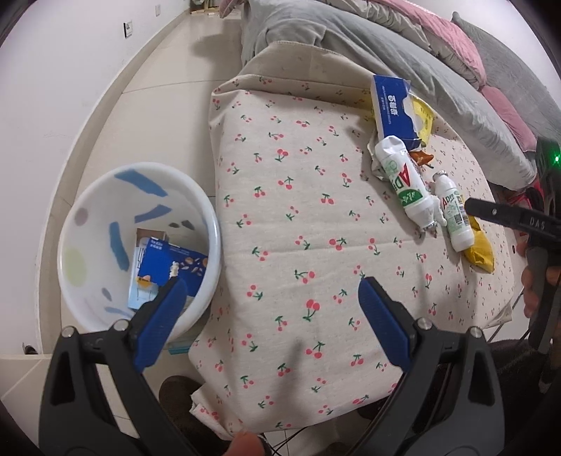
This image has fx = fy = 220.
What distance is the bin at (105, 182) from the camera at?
18.4cm.
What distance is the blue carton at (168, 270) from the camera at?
24.9cm.
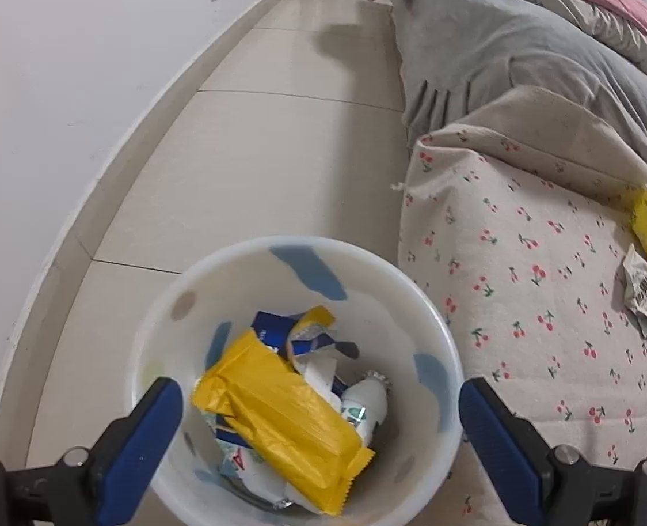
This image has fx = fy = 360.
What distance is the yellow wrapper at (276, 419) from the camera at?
20.1cm.
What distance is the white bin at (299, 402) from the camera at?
20.8cm.
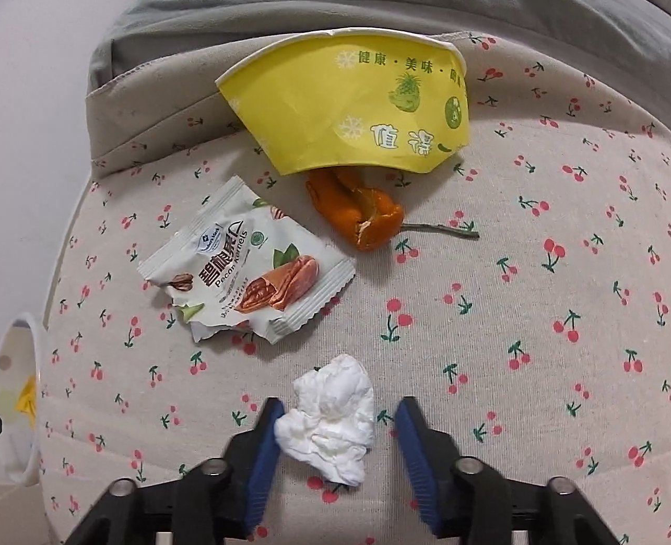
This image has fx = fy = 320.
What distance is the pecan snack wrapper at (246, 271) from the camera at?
15.3cm.
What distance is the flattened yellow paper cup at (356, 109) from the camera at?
12.6cm.
